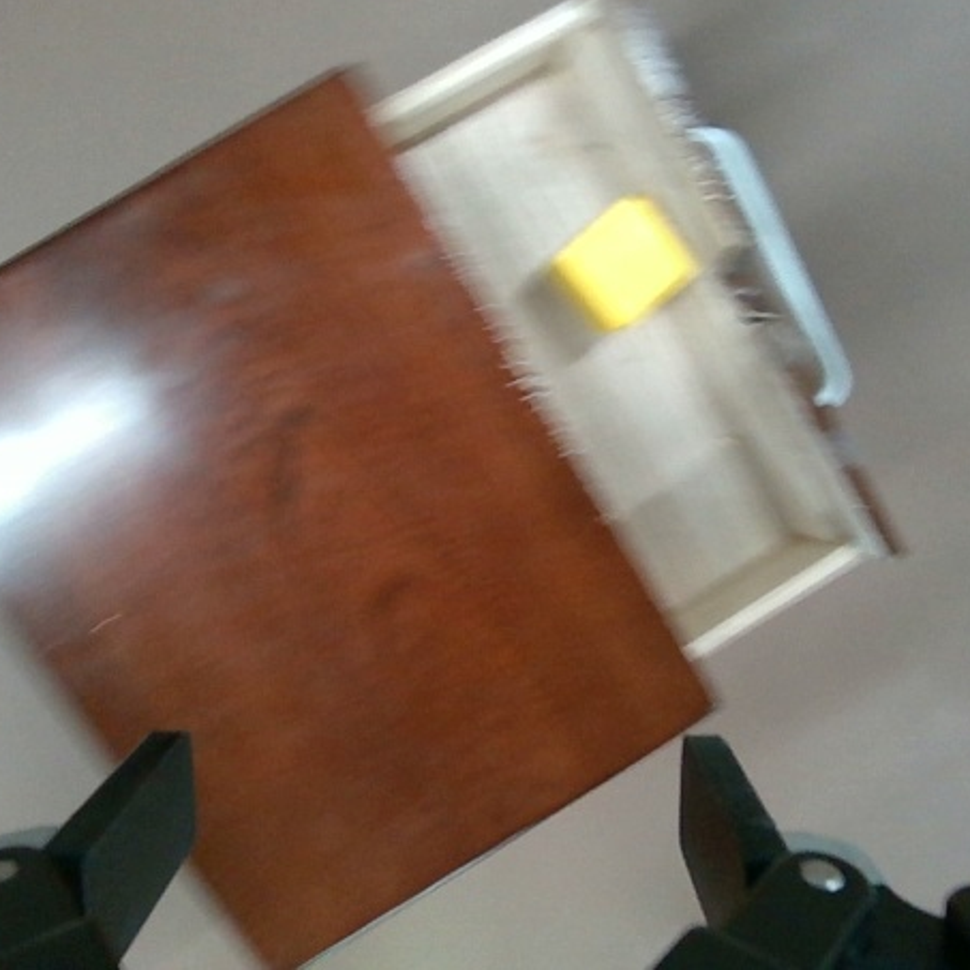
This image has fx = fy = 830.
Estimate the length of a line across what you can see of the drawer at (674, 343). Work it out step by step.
Physical size: about 36.0 cm
Endpoints: (503, 37), (812, 588)
Size in the image = sqrt((812 - 503)^2 + (588 - 37)^2) = 632 px
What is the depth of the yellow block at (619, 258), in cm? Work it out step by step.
Physical size: about 5.9 cm
Endpoints: (591, 224), (658, 306)
Size in the image = sqrt((658 - 591)^2 + (306 - 224)^2) = 106 px
Distance = focal length * physical size / size in the image = 830 * 5.9 / 106 = 46.2 cm
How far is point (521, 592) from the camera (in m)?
0.39
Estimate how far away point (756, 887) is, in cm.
10.6
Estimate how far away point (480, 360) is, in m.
0.37
